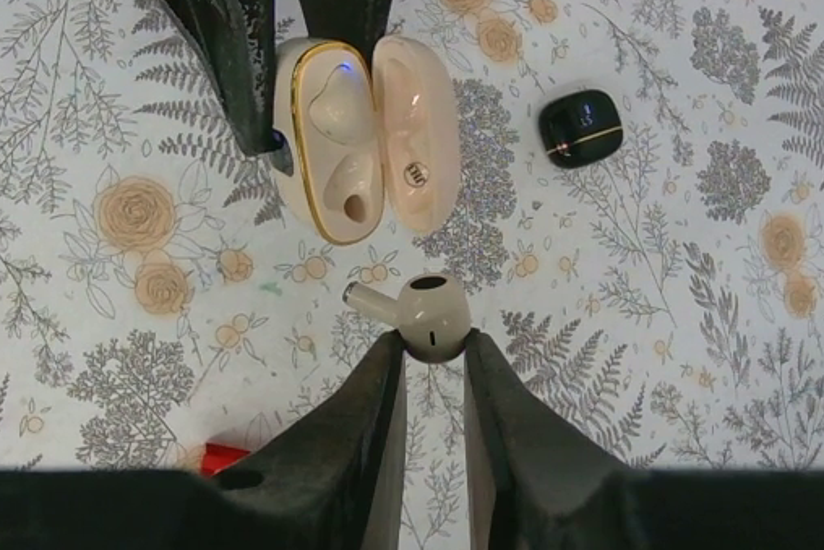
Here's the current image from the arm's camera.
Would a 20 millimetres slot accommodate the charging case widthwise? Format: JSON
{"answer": false}
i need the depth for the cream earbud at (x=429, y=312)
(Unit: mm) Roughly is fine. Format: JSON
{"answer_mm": 139}
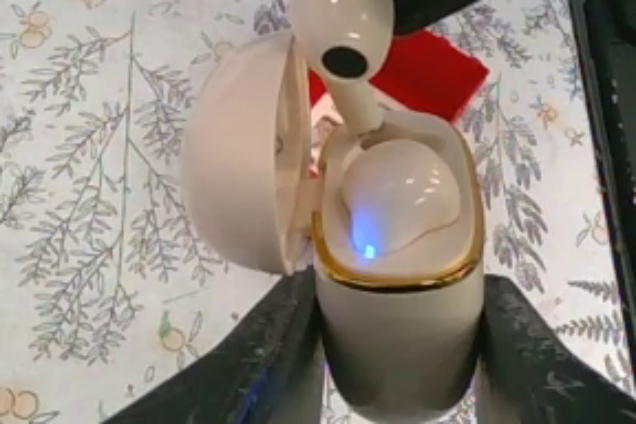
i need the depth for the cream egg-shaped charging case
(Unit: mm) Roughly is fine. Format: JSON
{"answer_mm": 116}
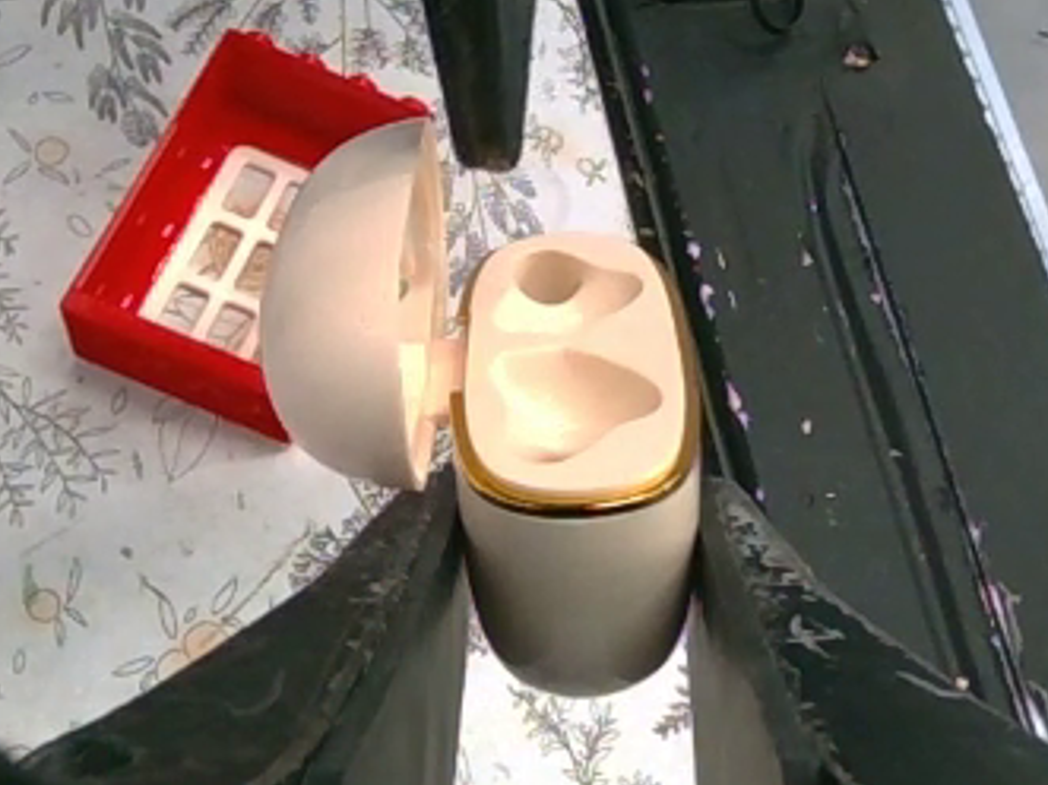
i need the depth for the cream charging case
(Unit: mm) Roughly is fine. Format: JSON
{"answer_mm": 128}
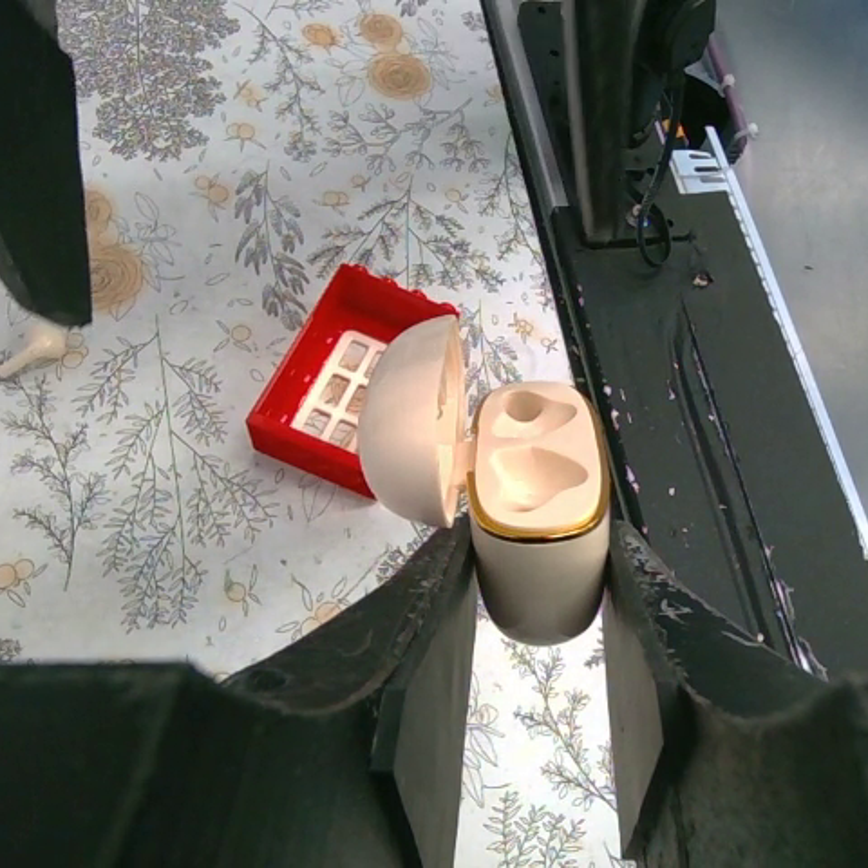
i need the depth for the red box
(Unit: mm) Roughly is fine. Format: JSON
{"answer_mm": 399}
